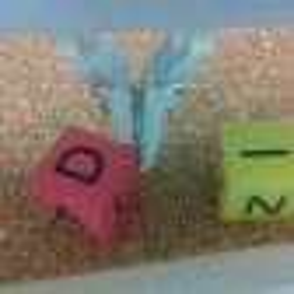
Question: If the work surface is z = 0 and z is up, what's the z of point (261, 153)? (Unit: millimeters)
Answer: 36

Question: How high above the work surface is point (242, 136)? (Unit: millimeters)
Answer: 36

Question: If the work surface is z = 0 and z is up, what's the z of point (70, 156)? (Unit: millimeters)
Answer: 43

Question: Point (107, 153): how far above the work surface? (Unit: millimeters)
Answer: 33

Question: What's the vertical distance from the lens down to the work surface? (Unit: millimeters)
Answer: 173

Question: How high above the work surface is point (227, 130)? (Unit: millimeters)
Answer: 36

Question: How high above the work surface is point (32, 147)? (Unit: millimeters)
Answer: 0

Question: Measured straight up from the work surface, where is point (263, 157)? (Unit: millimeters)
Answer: 36

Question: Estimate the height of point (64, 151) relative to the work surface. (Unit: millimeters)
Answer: 43

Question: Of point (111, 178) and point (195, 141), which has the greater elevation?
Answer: point (111, 178)

